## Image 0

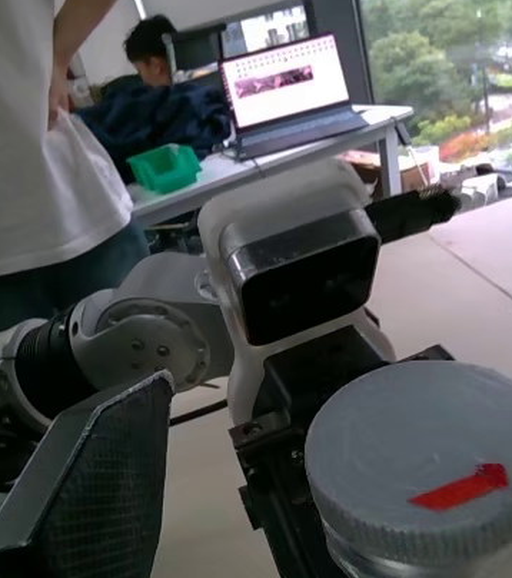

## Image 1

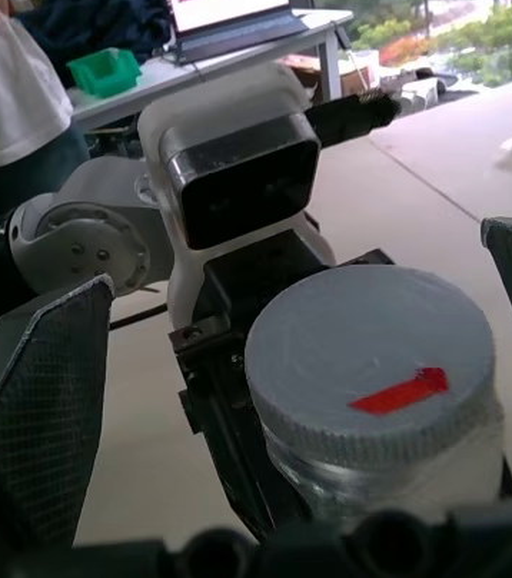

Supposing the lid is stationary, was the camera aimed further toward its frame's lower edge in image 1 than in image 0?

Yes

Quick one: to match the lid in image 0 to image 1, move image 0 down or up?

Up

